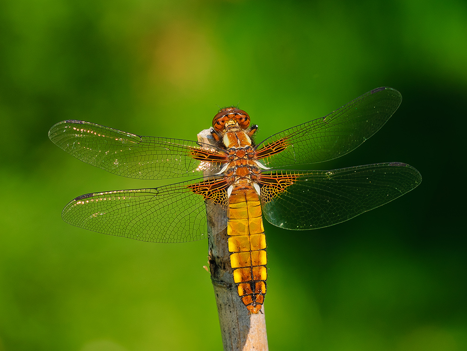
As far as I can tell, the dragonfly is 0.09 m from the camera.
From one end to the other, the dragonfly is roughly 0.07 m.
